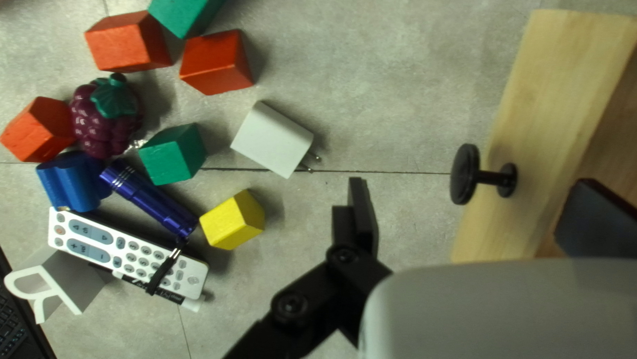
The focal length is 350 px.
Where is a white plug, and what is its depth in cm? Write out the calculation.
Position in the image: (273, 141)
Edge pixels: (243, 123), (303, 157)
Size in pixels = √((303 - 243)² + (157 - 123)²) = 69 px
True size ≈ 5.2 cm
Distance from the camera = focal length × true size / size in pixels = 350 × 5.2 / 69 = 26.4 cm
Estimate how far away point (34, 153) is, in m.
0.272
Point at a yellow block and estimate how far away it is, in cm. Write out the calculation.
Position in the image: (233, 222)
Edge pixels: (207, 238), (260, 206)
Size in pixels = √((260 - 207)² + (238 - 206)²) = 62 px
True size ≈ 5.3 cm
Distance from the camera = focal length × true size / size in pixels = 350 × 5.3 / 62 = 29.9 cm
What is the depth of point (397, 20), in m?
0.251
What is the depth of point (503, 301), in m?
0.072
